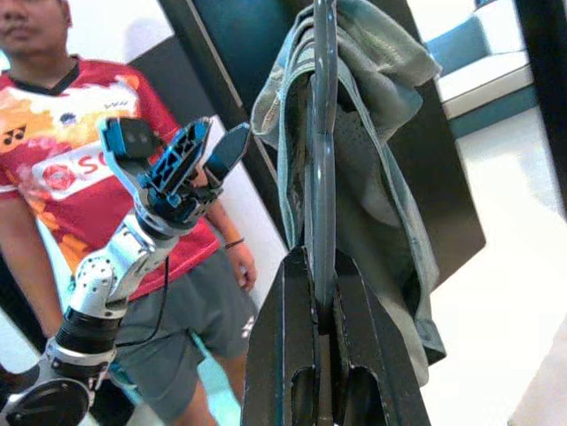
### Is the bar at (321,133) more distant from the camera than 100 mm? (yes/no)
no

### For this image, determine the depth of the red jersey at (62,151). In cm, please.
Close to 83.1 cm.

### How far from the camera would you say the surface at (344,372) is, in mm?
Depth: 66 mm.

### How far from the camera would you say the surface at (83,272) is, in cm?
Around 35.9 cm.

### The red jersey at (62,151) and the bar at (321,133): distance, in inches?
Estimated: 35.7 in.

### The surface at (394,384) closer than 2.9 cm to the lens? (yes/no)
no

